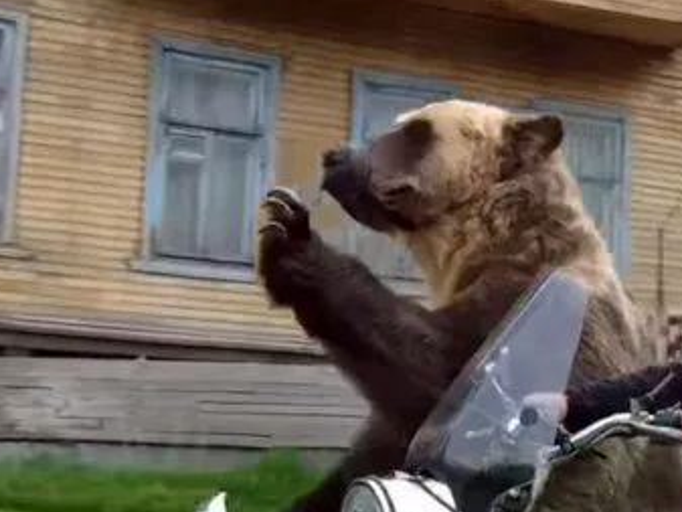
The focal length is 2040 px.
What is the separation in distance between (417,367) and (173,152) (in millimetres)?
11475

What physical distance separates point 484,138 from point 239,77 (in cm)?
1092

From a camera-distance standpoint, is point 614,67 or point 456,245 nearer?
point 456,245

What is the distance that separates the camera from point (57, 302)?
619 inches

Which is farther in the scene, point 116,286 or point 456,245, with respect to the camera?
point 116,286

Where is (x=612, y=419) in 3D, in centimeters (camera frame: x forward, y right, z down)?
(388, 52, 31)

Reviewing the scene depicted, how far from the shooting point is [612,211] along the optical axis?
17.9 metres

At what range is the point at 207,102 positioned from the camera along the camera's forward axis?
54.0 ft

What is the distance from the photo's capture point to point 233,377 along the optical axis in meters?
15.9

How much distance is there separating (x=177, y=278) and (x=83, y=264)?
77cm

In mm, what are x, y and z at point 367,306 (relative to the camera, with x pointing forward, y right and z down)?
(5101, 66, 126)

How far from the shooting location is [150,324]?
16.0 m

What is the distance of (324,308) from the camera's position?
5098 mm

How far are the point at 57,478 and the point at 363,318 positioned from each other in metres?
9.60

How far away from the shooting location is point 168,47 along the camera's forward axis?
16214 mm

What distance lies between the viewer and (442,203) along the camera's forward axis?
5.63 meters

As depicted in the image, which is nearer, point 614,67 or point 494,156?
point 494,156

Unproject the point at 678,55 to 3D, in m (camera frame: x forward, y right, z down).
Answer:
(18.29, 3.05, -1.82)

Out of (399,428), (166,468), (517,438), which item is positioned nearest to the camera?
(517,438)

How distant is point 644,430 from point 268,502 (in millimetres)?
10764

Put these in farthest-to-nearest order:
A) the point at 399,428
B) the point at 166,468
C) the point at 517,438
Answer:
the point at 166,468, the point at 399,428, the point at 517,438

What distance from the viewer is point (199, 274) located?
53.6 feet

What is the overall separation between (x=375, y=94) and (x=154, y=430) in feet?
11.4
